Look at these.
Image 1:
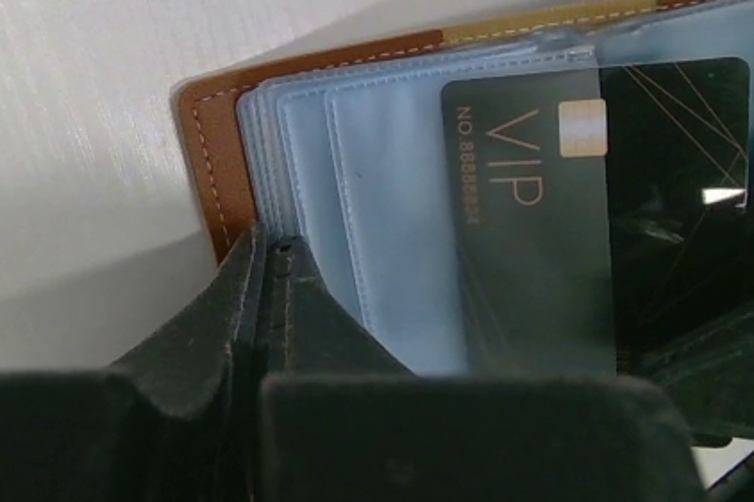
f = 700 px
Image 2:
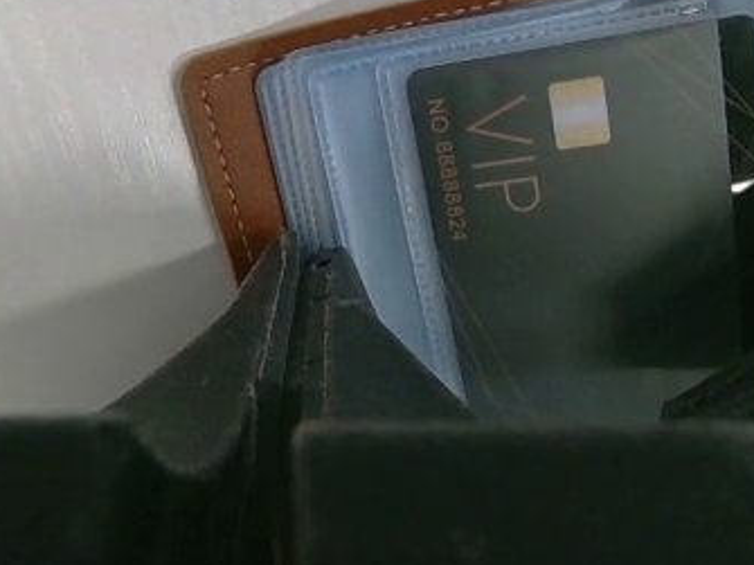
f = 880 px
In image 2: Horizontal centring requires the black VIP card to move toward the left.
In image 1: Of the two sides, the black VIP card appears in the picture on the right.
